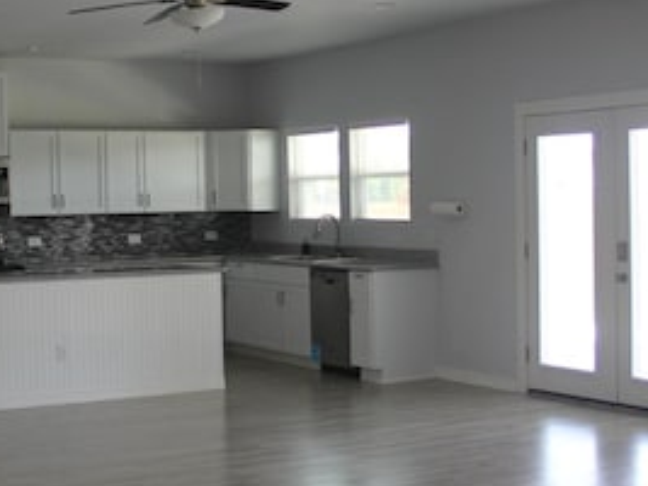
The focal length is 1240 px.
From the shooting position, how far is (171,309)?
922cm

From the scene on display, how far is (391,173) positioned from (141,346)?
2747 mm

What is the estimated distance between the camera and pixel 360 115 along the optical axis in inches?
426

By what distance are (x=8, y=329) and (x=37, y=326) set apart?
0.68ft

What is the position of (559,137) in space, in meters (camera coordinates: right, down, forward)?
(1.63, -0.73, 8.67)

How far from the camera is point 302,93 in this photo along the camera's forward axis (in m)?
11.7

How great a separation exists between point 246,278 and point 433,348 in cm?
223

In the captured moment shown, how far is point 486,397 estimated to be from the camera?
8.87 metres

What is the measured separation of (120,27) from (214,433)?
3537 mm

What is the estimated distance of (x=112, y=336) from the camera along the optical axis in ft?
29.5

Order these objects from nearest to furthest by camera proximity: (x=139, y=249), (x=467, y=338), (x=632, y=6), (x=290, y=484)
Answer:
(x=290, y=484), (x=632, y=6), (x=467, y=338), (x=139, y=249)

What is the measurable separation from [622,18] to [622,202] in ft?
3.94

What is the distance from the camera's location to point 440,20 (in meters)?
9.43

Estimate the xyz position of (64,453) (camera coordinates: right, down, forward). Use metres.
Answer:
(-1.48, 1.20, 7.05)

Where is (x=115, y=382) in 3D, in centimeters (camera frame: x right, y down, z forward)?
(-152, 102, 901)

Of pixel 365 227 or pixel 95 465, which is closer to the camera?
pixel 95 465

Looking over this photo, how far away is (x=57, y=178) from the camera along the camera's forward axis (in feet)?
37.0

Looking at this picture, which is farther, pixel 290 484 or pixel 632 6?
pixel 632 6

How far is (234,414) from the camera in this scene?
27.3 ft

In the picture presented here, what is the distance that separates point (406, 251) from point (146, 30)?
2.77m

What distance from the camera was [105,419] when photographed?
813 cm

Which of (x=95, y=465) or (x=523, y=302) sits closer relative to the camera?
(x=95, y=465)

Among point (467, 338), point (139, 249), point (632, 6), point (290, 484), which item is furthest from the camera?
point (139, 249)
